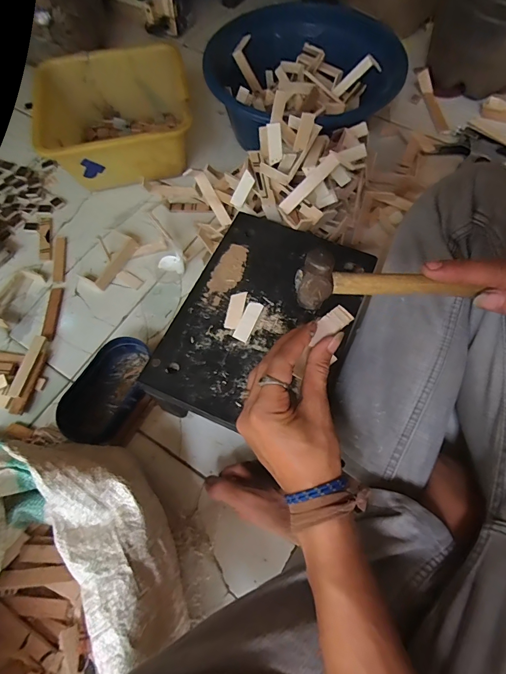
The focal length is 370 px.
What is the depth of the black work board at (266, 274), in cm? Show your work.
Edges: (314, 236), (203, 417)
Physical span ≈ 26.6 cm
Apparent span = √((314 - 203)² + (417 - 236)²) = 212 px
Distance = focal length × physical span / apparent span = 370 × 26.6 / 212 = 46.4 cm
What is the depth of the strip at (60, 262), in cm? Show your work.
Edges: (60, 236), (58, 283)
Physical span ≈ 8.4 cm
Apparent span = √((60 - 58)² + (283 - 236)²) = 47 px
Distance = focal length × physical span / apparent span = 370 × 8.4 / 47 = 66.1 cm
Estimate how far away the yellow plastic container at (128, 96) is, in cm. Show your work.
Edges: (31, 117), (191, 117)
Physical span ≈ 30.9 cm
Apparent span = 191 - 31 = 160 px
Distance = focal length × physical span / apparent span = 370 × 30.9 / 160 = 71.5 cm
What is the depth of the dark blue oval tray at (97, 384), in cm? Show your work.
Edges: (146, 344), (68, 440)
Physical span ≈ 17.7 cm
Apparent span = √((146 - 68)² + (440 - 344)²) = 124 px
Distance = focal length × physical span / apparent span = 370 × 17.7 / 124 = 52.8 cm
